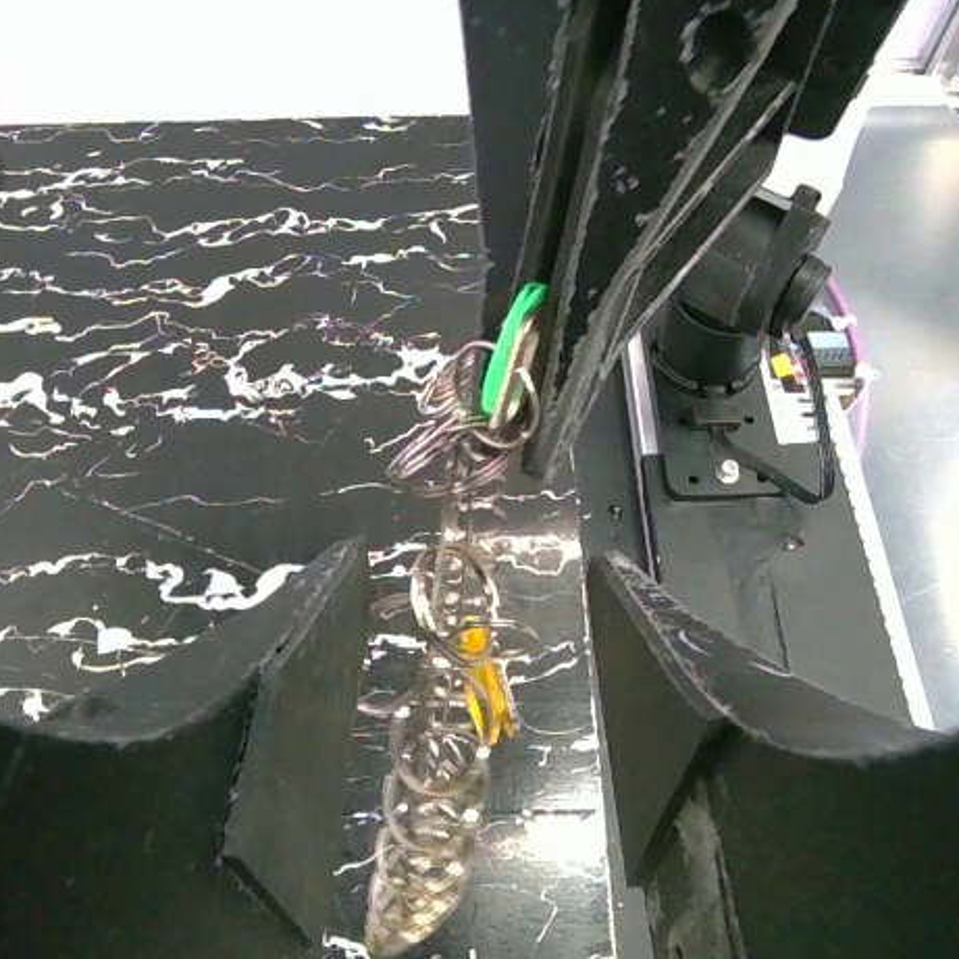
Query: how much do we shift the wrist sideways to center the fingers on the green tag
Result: Roughly 0.7 cm right for the green tag.
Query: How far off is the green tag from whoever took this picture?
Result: Roughly 12.3 cm from the viewpoint.
